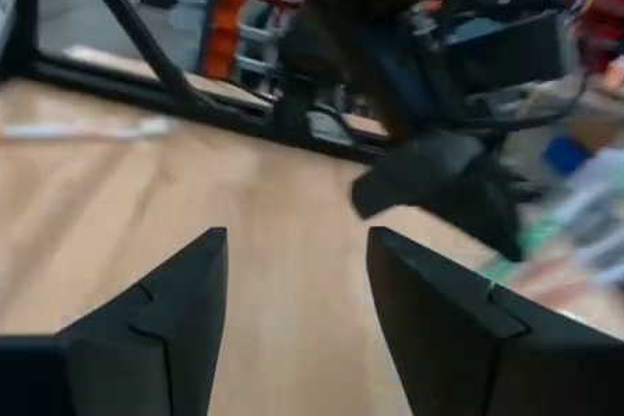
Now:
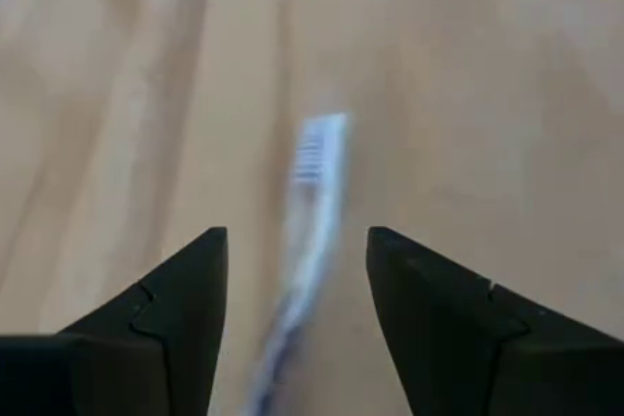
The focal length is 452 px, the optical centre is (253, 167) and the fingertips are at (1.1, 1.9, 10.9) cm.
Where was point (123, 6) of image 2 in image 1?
[18, 190]
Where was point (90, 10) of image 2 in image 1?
out of view
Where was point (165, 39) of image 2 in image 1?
[38, 227]
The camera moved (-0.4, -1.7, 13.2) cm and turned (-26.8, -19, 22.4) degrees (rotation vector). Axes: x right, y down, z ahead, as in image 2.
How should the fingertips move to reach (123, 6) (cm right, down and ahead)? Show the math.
Match in image 1: (18, 190)
Lens distortion: small
With the camera's turn undone = (18, 190) rotated by (26.8, 19, -22.4) degrees = (162, 38)
Disparity in x = 162 - 123 = 39 px
Pixels from centre = 162 - 253 = -91 px
Depth = (focal length * move right - pixels from centre * move ahead) / disparity = (452 * (-0.4) - (-91) * 13.2) / 39 = (-180.8 - (-1201.2)) / 39 = 1020.4 / 39 = 26.2 cm
Right of the camera = (x - centre x) * depth / focal length = (123 - 253) * 26.2 / 452 = -7.5 cm
Down from the camera = (y - centre y) * depth / focal length = (6 - 167) * 26.2 / 452 = -9.3 cm
From the fingertips = (right, down, depth) - fingertips = (-7.5, -9.3, 26.2) - (1.1, 1.9, 10.9) = (-8.6, -11.2, 15.3) cm
Would closing now pinch that exact spot? no
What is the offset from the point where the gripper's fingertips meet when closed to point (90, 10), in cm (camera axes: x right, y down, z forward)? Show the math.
Match in image 1: out of view, so can't triangulate
Depth by eye: about 27.5 cm
Right of the camera = (x - centre x) * depth / focal length = (90 - 253) * 27.5 / 452 = -9.9 cm
Down from the camera = (y - centre y) * depth / focal length = (10 - 167) * 27.5 / 452 = -9.6 cm
From the fingertips = (right, down, depth) - fingertips = (-9.9, -9.6, 27.5) - (1.1, 1.9, 10.9) = (-11.0, -11.5, 16.6) cm
Would closing now pinch that exact spot? no
